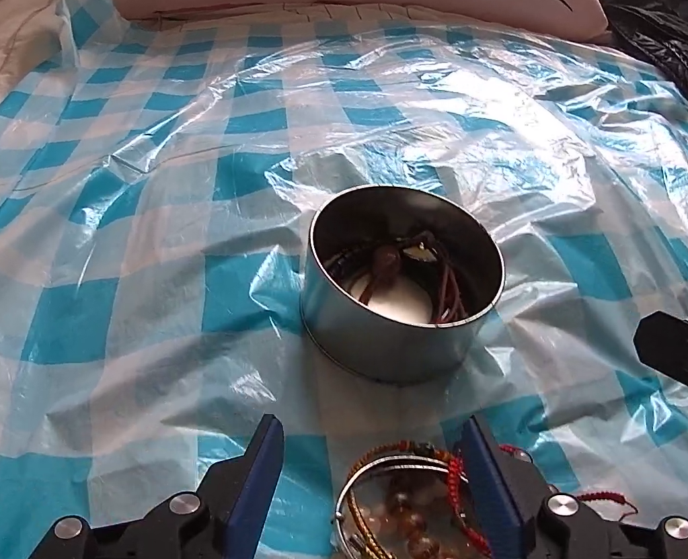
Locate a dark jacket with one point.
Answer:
(682, 57)

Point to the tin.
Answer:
(403, 312)

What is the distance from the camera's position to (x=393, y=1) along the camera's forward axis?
68.5 cm

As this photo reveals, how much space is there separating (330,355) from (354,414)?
32 millimetres

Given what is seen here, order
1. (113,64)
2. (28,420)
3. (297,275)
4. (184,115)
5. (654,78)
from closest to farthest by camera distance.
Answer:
(28,420), (297,275), (184,115), (113,64), (654,78)

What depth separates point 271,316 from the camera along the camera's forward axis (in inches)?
8.06

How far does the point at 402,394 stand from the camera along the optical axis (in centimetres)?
19.1

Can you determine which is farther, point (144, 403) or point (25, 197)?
point (25, 197)

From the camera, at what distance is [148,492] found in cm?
13.5

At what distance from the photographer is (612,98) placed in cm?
50.7

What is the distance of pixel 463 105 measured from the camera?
16.58 inches

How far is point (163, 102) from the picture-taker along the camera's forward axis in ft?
1.339

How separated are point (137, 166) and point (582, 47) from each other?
2.784 feet

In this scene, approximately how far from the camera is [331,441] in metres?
0.167

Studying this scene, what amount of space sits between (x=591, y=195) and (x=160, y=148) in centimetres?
35.7

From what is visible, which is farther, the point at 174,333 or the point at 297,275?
the point at 297,275

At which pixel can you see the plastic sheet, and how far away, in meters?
(104, 259), 0.227 meters

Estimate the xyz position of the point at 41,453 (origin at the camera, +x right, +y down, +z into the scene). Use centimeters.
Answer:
(-14.1, 7.4, 13.9)

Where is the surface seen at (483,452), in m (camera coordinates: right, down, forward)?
(0.035, 0.043, 0.094)

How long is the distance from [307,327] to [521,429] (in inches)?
4.57
